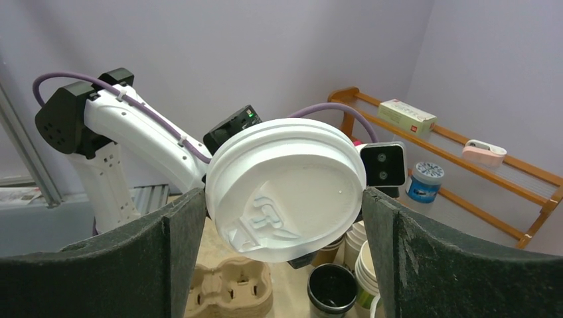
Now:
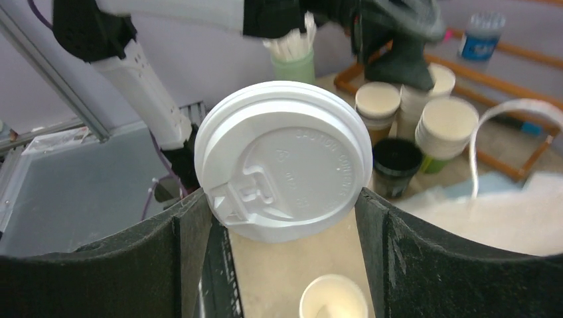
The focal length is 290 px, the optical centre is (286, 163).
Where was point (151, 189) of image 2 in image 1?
hidden
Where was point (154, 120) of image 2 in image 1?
[98, 207]
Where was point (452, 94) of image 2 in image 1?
hidden
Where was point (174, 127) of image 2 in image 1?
[117, 217]
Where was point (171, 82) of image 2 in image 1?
[141, 162]
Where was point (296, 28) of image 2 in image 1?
hidden
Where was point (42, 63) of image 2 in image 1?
[15, 125]
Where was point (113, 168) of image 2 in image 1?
[49, 238]
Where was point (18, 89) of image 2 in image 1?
out of view
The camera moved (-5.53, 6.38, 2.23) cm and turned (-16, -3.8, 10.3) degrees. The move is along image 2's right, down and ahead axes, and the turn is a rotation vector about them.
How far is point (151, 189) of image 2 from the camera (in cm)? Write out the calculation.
Same point in image 1: hidden, so can't triangulate
Depth ≈ 68.1 cm
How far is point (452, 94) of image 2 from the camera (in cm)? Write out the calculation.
Same point in image 1: hidden, so can't triangulate
Depth ≈ 71.7 cm
